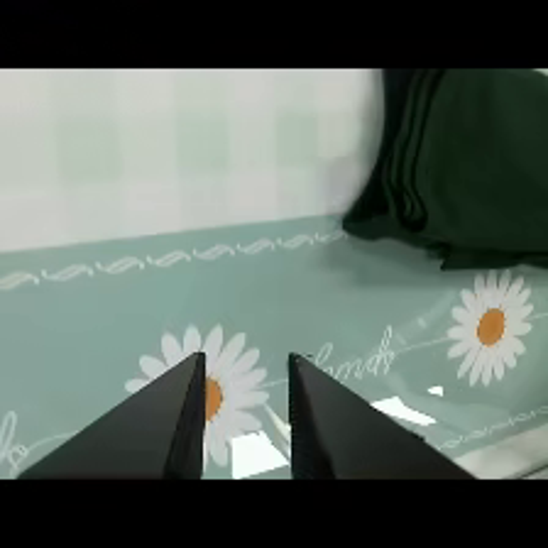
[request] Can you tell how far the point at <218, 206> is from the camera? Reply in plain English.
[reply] The photo places the point at <218, 206> at a depth of 16.4 in.
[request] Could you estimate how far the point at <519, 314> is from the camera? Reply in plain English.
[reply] Seen from the camera, the point at <519, 314> lies at a depth of 23.0 in.
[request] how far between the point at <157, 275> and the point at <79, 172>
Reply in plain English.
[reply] The real-world distance between the point at <157, 275> and the point at <79, 172> is approximately 3.3 in.
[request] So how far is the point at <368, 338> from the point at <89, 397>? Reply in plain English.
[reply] Measured point to point, the point at <368, 338> and the point at <89, 397> are 9.3 in apart.
